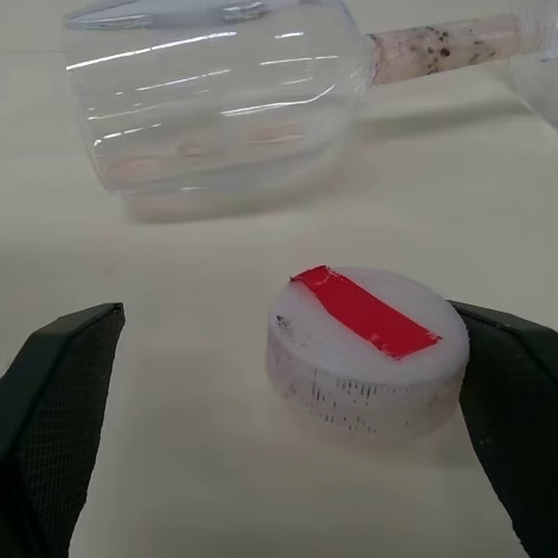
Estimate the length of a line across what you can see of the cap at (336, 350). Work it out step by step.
Real size ≈ 3.5 cm
Opposite edges: (267, 339), (463, 372)
Size in pixels = √((463 − 267)² + (372 − 339)²) = 199 px
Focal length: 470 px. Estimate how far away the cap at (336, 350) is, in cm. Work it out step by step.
Distance from the camera = focal length × real size ÷ size in pixels = 470 × 3.5 ÷ 199 = 8.3 cm
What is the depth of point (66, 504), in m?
0.068
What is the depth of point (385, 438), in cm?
8.3
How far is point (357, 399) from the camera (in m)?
0.080
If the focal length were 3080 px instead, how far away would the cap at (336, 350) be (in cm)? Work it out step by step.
Distance from the camera = focal length × real size ÷ size in pixels = 3080 × 3.5 ÷ 199 = 54.2 cm
